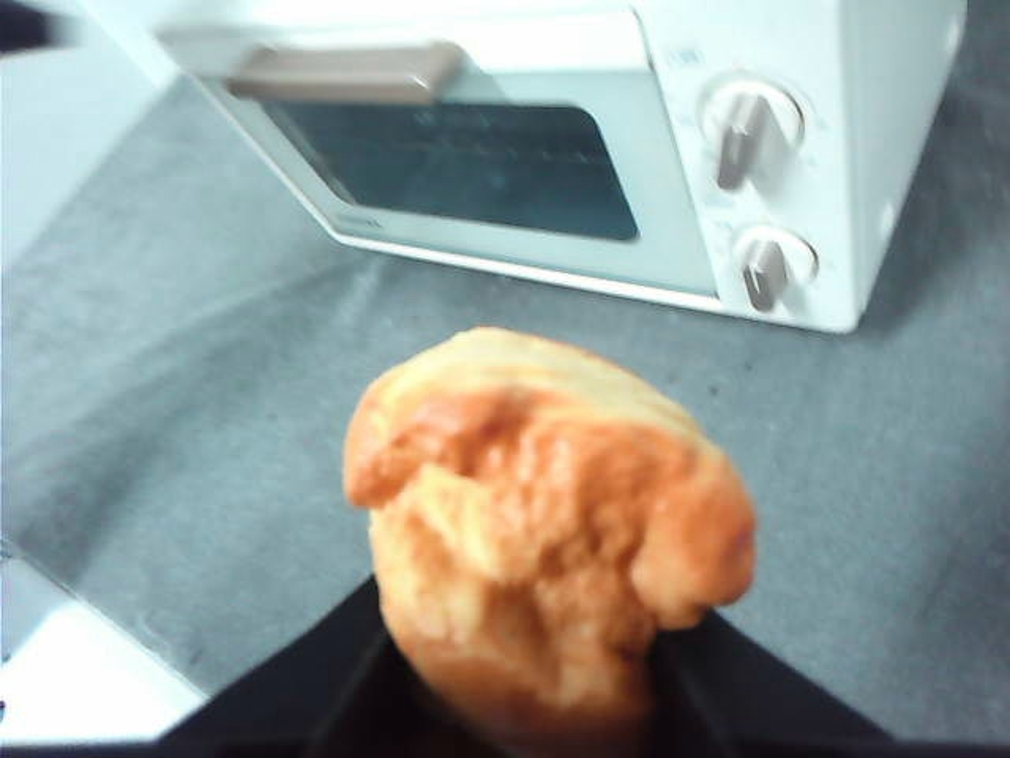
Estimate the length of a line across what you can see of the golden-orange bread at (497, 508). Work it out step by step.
True size ≈ 4.5 cm
Endpoints: (358, 404), (659, 629)
Apparent size = √((659 − 358)² + (629 − 404)²) = 376 px
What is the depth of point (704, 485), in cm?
8.1
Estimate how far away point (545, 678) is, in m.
0.07
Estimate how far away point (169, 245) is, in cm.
67.0
